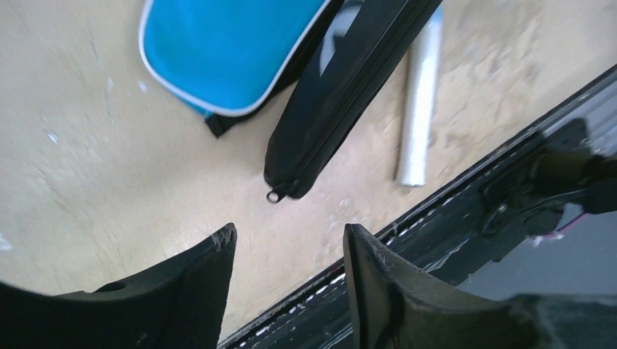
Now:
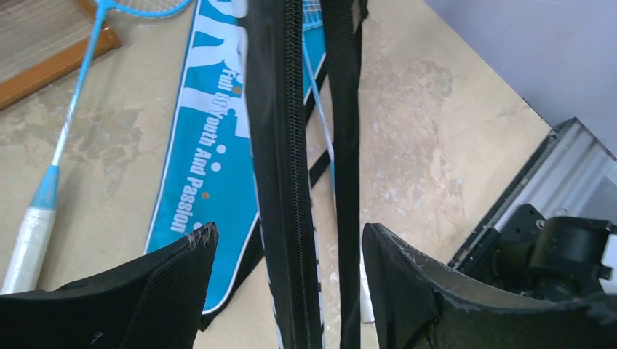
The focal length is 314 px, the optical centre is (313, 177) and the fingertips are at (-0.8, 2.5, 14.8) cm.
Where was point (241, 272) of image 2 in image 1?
[282, 77]
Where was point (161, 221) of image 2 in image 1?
out of view
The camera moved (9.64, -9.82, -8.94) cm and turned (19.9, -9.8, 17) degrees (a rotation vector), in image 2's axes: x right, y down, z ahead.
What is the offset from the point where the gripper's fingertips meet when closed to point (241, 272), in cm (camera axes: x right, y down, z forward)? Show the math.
Same point in image 1: (282, 77)
Lens distortion: small
Without the rotation = (282, 77) rotated by (-19.9, 9.8, -17) degrees = (325, 193)
Parallax in x = 325 - 241 = 84 px
Pixels from centre = 325 - 313 = 12 px
Depth = (focal length * move right - pixels from centre * move ahead) / parallax = (314 * 9.64 - 12 * (-8.94)) / 84 = (3026.96 - (-107.28)) / 84 = 3134.24 / 84 = 37.3 cm
Right of the camera = (x - centre x) * depth / focal length = (241 - 313) * 37.3 / 314 = -8.6 cm
Down from the camera = (y - centre y) * depth / focal length = (272 - 177) * 37.3 / 314 = 11.3 cm
Offset = (right, down, depth) - fingertips = (-8.6, 11.3, 37.3) - (-0.8, 2.5, 14.8) = (-7.8, 8.8, 22.5) cm
If I closed now, would that point be between the fingertips? no
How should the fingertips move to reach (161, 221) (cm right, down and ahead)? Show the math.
Same point in image 1: out of view, so can't triangulate
Estimated depth: about 35.8 cm
Right of the camera: about -17.5 cm
Down from the camera: about 5.0 cm
Offset = (right, down, depth) - fingertips = (-17.5, 5.0, 35.8) - (-0.8, 2.5, 14.8) = (-16.7, 2.5, 21.0) cm
If I closed now, would that point be between the fingertips? no
